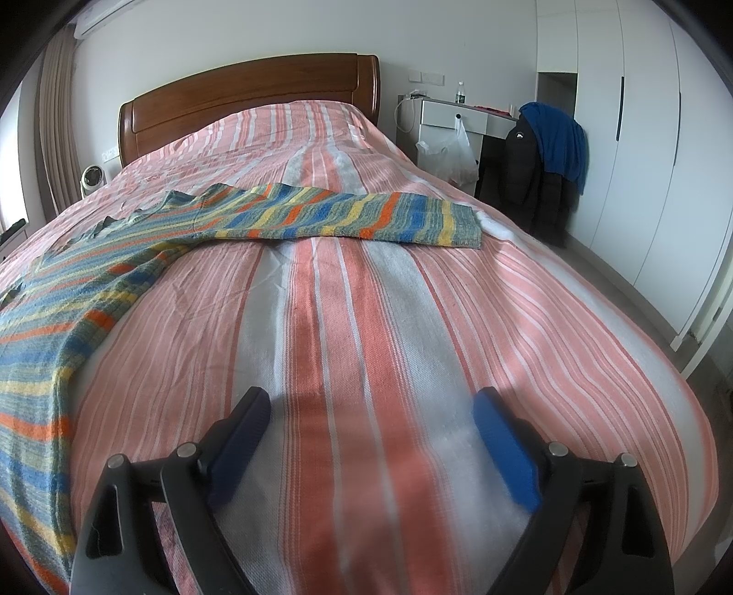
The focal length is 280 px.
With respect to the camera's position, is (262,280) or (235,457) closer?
(235,457)

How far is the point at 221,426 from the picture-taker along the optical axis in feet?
0.24

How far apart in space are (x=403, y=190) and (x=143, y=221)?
0.34 metres

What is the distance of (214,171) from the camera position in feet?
1.72

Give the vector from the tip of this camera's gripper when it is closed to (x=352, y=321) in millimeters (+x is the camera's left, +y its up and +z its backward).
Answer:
(9, 33, -8)

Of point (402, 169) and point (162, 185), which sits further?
point (162, 185)

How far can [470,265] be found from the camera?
6.92 inches

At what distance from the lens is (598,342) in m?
0.11

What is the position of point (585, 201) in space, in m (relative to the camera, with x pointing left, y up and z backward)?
(-1.465, 0.764, -1.386)

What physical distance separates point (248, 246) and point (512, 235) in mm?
213

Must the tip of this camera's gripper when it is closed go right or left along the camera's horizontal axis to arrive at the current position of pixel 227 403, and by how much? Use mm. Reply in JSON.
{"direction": "left", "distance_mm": 56}

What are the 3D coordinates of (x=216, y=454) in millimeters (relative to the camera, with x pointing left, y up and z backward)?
(41, -38, -61)

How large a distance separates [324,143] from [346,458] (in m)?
1.03

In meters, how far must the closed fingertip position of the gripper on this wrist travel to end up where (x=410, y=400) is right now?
0.03

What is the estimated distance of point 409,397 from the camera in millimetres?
103

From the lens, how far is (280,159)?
533mm

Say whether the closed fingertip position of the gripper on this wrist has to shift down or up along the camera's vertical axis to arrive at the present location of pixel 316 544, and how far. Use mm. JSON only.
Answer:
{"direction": "down", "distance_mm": 29}

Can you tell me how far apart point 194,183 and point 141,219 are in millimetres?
212

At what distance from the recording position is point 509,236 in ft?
0.67

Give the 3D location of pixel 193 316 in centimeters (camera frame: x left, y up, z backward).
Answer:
(9.7, -0.1, -13.4)

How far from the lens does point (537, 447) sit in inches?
2.50

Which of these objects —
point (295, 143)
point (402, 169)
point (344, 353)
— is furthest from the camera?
point (295, 143)

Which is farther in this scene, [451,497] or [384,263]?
[384,263]

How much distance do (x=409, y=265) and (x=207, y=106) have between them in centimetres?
187.1

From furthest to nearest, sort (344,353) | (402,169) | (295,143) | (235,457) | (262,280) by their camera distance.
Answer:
(295,143)
(402,169)
(262,280)
(344,353)
(235,457)

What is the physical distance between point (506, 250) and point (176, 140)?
1.89 metres

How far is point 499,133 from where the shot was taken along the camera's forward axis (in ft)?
4.25
